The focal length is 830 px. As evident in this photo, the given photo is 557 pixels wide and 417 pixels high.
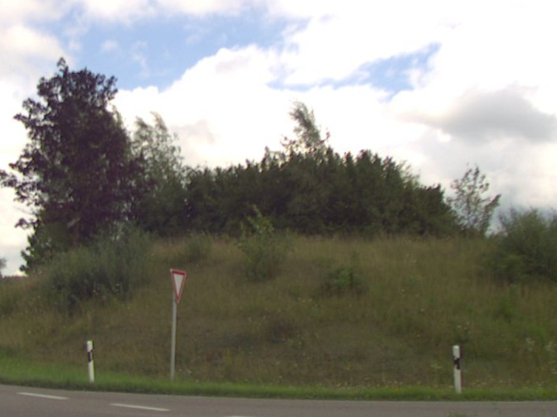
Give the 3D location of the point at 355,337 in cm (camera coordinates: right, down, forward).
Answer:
(207, 343, 2349)

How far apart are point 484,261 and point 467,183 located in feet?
32.3

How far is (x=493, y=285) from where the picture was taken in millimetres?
27341

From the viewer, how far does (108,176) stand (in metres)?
33.2

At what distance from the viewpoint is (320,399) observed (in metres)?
17.5

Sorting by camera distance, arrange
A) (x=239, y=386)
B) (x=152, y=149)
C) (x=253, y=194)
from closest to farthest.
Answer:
(x=239, y=386)
(x=253, y=194)
(x=152, y=149)

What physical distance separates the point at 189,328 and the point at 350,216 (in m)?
13.9

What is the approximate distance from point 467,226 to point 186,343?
748 inches

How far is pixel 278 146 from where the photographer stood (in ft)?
124

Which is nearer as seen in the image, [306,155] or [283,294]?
[283,294]

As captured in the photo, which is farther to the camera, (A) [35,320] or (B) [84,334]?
(A) [35,320]

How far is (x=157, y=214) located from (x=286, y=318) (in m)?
17.8

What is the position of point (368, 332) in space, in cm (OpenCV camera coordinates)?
(240, 332, 2369)

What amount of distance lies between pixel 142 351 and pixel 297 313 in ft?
15.1

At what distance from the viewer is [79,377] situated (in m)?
20.9

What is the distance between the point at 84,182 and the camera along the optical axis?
34009 mm

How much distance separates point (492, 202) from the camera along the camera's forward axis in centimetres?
3933

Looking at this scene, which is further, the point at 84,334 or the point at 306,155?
the point at 306,155

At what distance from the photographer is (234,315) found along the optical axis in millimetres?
24462

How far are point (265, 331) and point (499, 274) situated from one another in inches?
308

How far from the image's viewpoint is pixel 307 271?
27.5 m

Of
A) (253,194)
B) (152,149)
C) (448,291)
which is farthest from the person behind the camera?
(152,149)

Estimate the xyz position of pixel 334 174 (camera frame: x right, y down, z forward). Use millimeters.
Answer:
(2283, -1393, 38311)
